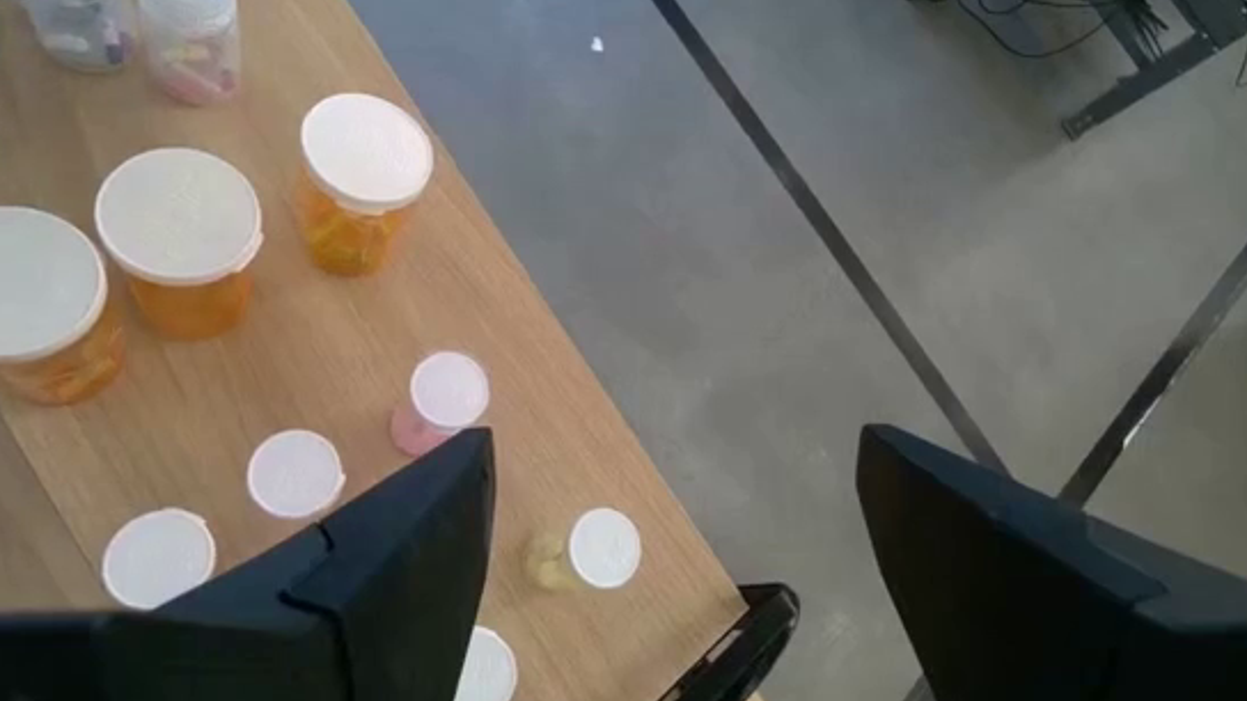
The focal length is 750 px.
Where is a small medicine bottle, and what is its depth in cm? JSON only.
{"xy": [365, 143], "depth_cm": 26.4}
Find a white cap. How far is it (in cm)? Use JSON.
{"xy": [3, 285], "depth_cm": 20.4}
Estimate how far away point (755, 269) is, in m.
1.730
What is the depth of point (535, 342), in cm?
33.6
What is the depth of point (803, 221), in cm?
185.1
